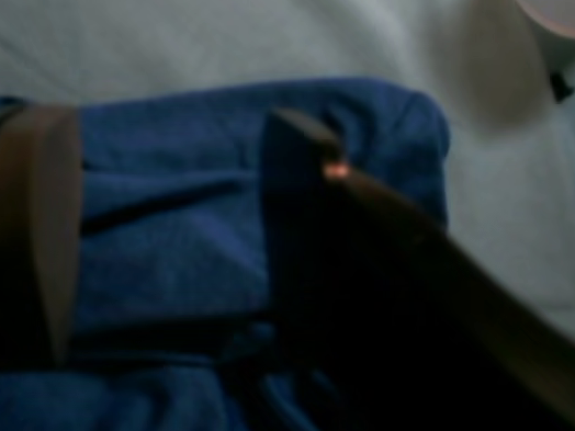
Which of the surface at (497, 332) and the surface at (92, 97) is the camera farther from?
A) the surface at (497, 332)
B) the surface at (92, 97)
B
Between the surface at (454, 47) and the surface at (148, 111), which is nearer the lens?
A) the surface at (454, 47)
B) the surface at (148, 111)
B
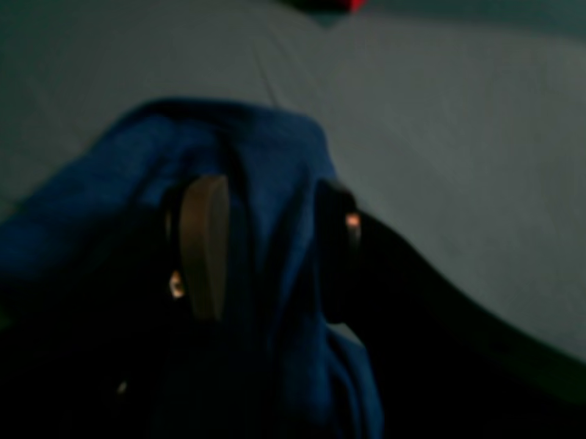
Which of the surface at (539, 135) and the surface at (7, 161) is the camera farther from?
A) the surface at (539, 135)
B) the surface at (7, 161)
B
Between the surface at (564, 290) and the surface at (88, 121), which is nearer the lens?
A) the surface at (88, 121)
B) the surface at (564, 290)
B
